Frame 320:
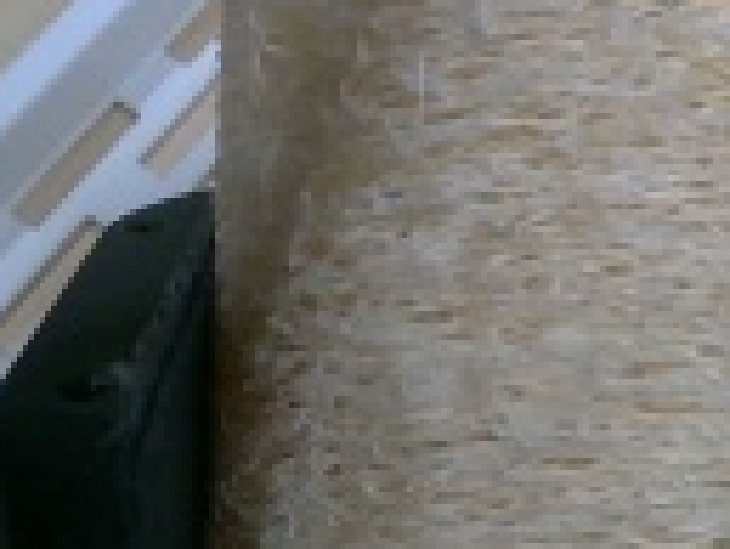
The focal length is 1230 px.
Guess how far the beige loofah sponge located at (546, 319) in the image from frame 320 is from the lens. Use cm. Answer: approx. 6.6 cm
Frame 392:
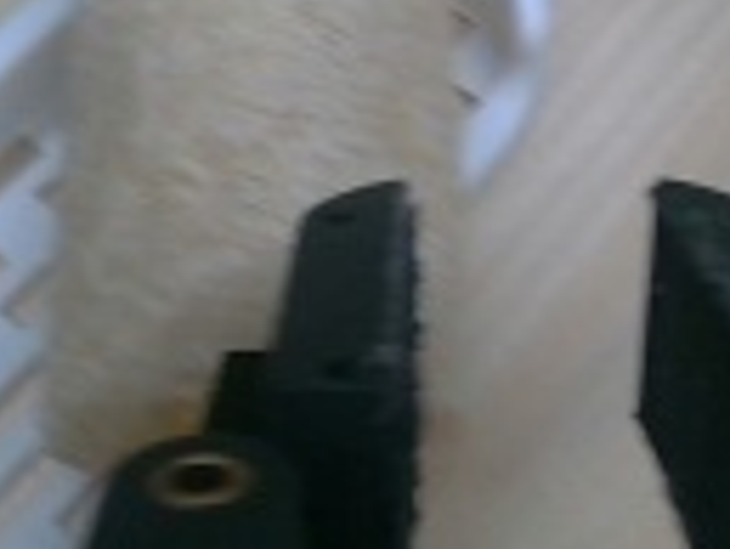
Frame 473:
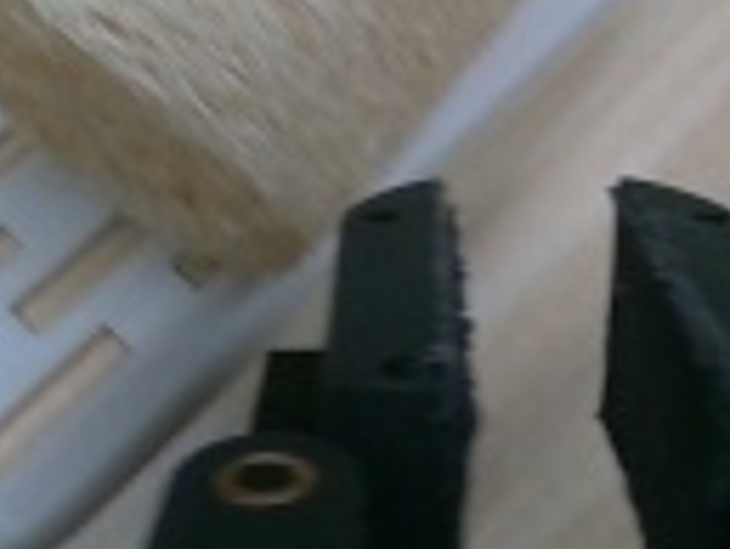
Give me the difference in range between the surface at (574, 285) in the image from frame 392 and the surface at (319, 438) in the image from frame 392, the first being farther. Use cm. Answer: approx. 10.1 cm
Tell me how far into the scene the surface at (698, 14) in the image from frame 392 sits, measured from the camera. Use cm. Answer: approx. 19.7 cm
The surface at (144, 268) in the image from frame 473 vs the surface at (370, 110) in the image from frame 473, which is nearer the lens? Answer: the surface at (370, 110) in the image from frame 473
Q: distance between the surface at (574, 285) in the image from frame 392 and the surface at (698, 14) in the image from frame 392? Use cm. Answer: approx. 5.4 cm
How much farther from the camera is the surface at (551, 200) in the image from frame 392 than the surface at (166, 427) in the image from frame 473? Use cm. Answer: 4.9 cm
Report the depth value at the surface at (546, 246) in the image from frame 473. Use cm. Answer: approx. 14.5 cm
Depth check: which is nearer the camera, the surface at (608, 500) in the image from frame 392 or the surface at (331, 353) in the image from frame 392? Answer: the surface at (331, 353) in the image from frame 392
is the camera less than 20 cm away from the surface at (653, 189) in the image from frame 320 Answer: yes
